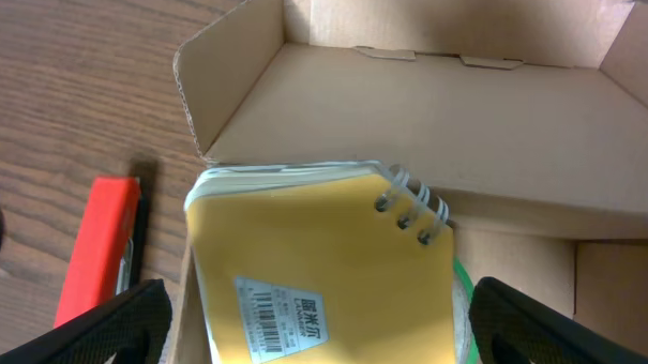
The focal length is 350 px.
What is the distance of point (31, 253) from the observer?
0.718 ft

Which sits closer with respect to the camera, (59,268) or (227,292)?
(227,292)

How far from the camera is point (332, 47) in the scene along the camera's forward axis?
213mm

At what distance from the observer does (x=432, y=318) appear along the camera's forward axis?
0.11 meters

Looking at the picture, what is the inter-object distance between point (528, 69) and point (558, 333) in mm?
185

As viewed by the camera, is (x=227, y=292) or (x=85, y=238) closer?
(x=227, y=292)

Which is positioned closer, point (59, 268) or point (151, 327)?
point (151, 327)

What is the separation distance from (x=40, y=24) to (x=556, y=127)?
33.3 cm

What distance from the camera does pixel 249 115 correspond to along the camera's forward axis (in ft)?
0.48

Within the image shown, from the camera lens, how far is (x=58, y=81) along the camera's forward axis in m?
0.24

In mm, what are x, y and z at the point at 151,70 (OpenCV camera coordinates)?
(-118, -77, 235)

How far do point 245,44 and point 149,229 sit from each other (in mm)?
136

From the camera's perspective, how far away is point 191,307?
0.11 metres

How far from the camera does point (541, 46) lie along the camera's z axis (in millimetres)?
202

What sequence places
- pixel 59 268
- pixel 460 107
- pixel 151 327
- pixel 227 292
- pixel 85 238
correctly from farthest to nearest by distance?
1. pixel 59 268
2. pixel 85 238
3. pixel 460 107
4. pixel 227 292
5. pixel 151 327

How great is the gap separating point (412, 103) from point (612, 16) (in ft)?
0.43

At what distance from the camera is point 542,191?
122 mm

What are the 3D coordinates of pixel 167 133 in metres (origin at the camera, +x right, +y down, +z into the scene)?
(-0.103, -0.032, 0.228)

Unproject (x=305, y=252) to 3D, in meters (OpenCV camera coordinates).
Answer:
(-0.006, 0.022, 0.108)

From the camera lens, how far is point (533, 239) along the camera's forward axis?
0.20 metres

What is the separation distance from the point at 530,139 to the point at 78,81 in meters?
0.28

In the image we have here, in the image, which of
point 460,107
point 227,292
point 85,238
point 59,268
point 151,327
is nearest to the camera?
point 151,327

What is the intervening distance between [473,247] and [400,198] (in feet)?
0.41
